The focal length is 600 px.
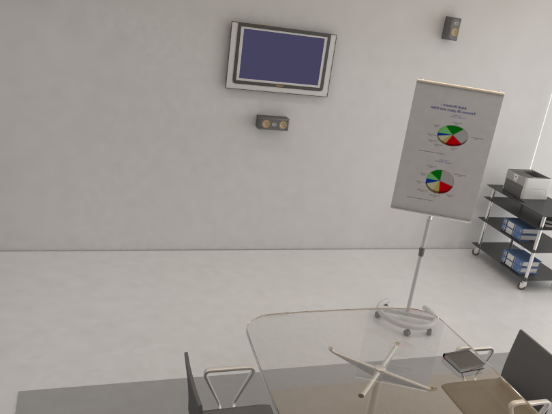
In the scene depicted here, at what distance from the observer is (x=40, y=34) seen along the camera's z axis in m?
5.07

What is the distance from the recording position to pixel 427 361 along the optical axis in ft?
11.1

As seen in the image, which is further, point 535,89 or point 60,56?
point 535,89

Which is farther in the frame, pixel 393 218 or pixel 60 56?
pixel 393 218

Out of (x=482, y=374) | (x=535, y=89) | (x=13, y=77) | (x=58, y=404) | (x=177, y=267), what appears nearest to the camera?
(x=482, y=374)

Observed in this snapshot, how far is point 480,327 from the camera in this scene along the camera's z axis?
5361 mm

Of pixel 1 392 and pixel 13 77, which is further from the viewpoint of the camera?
pixel 13 77

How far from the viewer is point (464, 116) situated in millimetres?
4610

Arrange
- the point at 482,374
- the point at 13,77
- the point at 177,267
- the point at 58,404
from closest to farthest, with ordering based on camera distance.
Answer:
the point at 482,374 < the point at 58,404 < the point at 13,77 < the point at 177,267

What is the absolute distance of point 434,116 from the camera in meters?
4.65

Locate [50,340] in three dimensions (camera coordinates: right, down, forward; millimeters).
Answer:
(-1618, 965, 4399)

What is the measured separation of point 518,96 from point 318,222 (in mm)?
2616

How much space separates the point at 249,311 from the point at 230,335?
0.43m

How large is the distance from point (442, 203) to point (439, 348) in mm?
1618

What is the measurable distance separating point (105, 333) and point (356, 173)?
308 cm

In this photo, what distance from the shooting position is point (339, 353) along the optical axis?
3.38m

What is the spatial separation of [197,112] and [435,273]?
2973 millimetres

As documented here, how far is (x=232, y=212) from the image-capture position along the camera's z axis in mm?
6129

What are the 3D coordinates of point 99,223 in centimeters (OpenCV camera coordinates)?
(-166, 15, 578)

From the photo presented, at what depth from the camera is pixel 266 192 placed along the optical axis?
6.15 m

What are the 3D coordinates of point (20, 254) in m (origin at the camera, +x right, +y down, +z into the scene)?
(-2.33, 0.43, 5.60)

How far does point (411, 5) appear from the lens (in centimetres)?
587

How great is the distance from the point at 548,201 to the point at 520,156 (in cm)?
71
